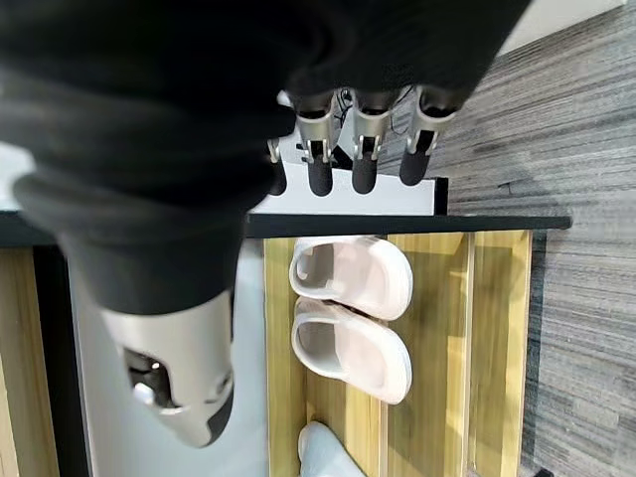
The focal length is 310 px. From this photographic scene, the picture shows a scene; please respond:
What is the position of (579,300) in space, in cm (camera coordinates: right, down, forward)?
(50.8, 9.0, 57.2)

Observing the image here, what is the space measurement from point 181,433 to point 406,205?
765mm

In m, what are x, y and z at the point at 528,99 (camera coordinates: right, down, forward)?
(0.452, -0.307, 0.628)

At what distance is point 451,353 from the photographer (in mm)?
494

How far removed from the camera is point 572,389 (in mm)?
583

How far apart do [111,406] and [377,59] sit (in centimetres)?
56.1

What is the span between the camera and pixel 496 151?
27.03 inches

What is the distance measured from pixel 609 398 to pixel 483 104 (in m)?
0.63

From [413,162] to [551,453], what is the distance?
0.77 meters

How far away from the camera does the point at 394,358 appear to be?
1.086ft

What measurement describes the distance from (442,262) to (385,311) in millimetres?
205

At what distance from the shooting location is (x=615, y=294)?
0.53 m

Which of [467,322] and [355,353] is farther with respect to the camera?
[467,322]

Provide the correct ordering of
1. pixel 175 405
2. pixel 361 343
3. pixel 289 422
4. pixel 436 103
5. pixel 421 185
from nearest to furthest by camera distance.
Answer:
pixel 175 405
pixel 436 103
pixel 361 343
pixel 289 422
pixel 421 185

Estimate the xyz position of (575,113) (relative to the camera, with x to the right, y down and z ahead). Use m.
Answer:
(0.493, -0.251, 0.561)

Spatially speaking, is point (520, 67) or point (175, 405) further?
point (520, 67)

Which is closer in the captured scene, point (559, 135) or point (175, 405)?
point (175, 405)

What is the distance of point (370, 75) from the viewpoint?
0.07 meters

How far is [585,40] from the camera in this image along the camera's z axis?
53.9 centimetres

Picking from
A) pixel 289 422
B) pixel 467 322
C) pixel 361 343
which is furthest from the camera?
pixel 289 422

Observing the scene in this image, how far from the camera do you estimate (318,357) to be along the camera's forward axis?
1.416 ft

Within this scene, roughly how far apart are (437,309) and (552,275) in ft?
0.97

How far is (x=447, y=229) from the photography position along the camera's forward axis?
40.5 cm
